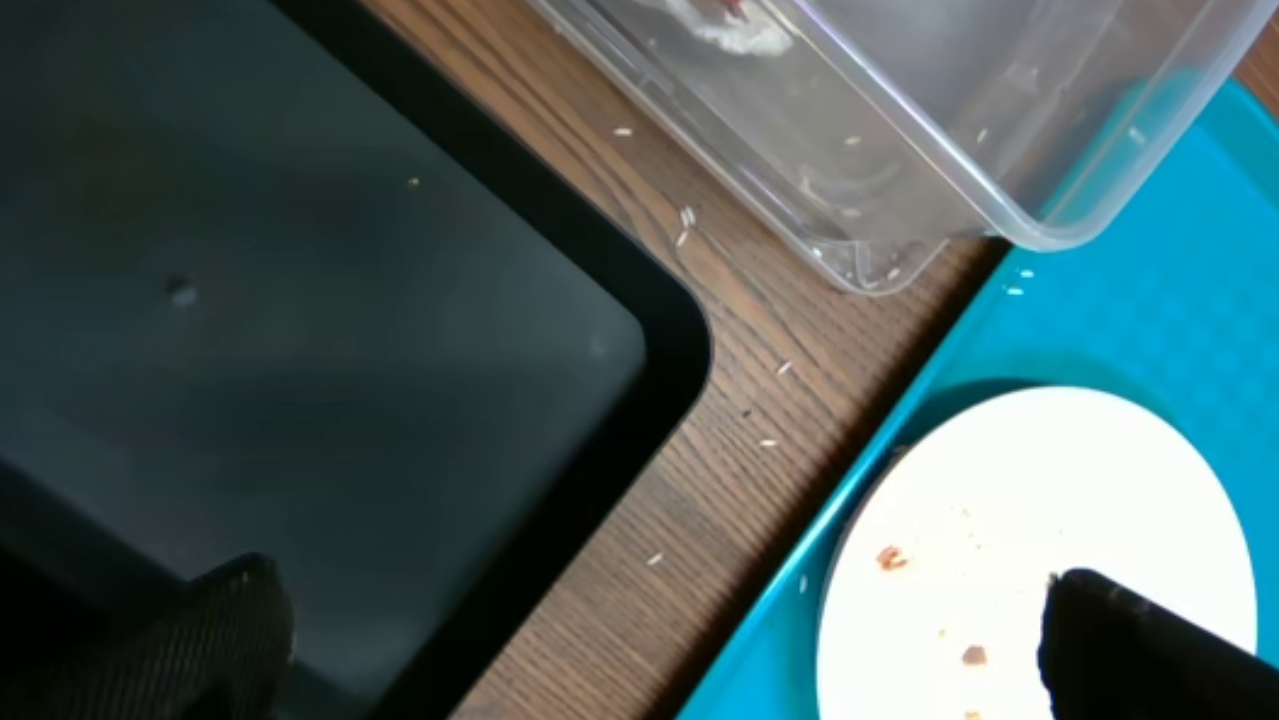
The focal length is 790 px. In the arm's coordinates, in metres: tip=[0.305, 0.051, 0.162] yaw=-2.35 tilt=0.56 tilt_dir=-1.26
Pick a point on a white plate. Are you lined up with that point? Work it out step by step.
White plate: pixel (1058, 485)
Where the gripper would land: (521, 438)
Error right in the picture ~ 0.201 m
Error up in the picture ~ -0.020 m
Picture right, in the arm's axes = (cos(yaw), sin(yaw)) = (cos(-2.35), sin(-2.35)) = (-0.703, -0.711)
Picture up, in the arm's axes = (-sin(yaw), cos(yaw)) = (0.711, -0.703)
Move = error right * picture right + error up * picture up = 0.201 * (-0.703, -0.711) + (-0.020) * (0.711, -0.703) = (-0.156, -0.129) m
Target = tip + move = (0.305, 0.051) + (-0.156, -0.129) = (0.149, -0.078) m
Length of the move = sqrt((-0.156)**2 + (-0.129)**2) = 0.202 m
Lined up (within 0.02 m)? 0.202 >= 0.02, so no
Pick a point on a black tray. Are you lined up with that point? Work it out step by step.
Black tray: pixel (285, 334)
Where the gripper would land: (521, 438)
Error right in the picture ~ -0.071 m
Error up in the picture ~ 0.034 m
Picture right, in the arm's axes = (cos(yaw), sin(yaw)) = (cos(-2.35), sin(-2.35)) = (-0.703, -0.711)
Picture up, in the arm's axes = (-sin(yaw), cos(yaw)) = (0.711, -0.703)
Move = error right * picture right + error up * picture up = -0.071 * (-0.703, -0.711) + 0.034 * (0.711, -0.703) = (0.074, 0.027) m
Target = tip + move = (0.305, 0.051) + (0.074, 0.027) = (0.379, 0.078) m
Length of the move = sqrt(0.074**2 + 0.027**2) = 0.079 m
Lined up (within 0.02 m)? 0.079 >= 0.02, so no
